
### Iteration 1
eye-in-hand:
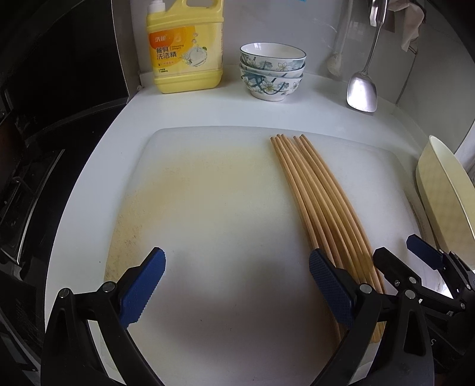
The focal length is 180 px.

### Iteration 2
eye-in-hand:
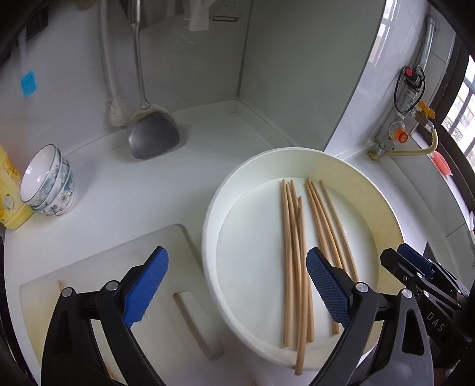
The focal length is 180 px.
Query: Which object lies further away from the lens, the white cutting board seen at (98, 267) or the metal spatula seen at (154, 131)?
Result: The metal spatula.
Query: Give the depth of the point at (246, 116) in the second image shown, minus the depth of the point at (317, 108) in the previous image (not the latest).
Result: 10.3cm.
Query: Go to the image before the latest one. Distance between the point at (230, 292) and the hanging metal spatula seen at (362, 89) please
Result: Around 44.7cm.
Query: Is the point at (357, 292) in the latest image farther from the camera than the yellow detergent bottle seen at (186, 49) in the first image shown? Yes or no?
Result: No.
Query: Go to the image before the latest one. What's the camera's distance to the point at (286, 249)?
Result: Around 13.5cm.
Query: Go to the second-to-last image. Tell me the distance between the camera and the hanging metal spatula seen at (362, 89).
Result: Around 27.8cm.
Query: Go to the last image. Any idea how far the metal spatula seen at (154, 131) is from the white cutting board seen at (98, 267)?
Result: Around 23.6cm.
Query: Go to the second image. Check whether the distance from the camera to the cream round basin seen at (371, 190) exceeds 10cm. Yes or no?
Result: Yes.
